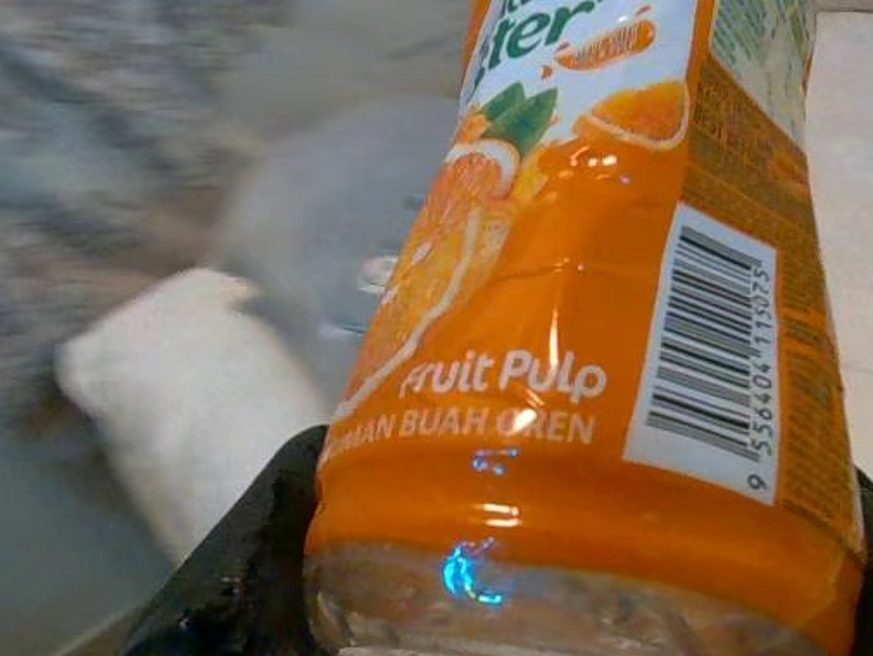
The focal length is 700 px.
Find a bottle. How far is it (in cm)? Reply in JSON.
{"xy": [589, 504], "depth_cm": 5.7}
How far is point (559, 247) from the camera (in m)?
0.067
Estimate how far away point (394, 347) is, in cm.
7.2
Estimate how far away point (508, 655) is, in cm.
6.3
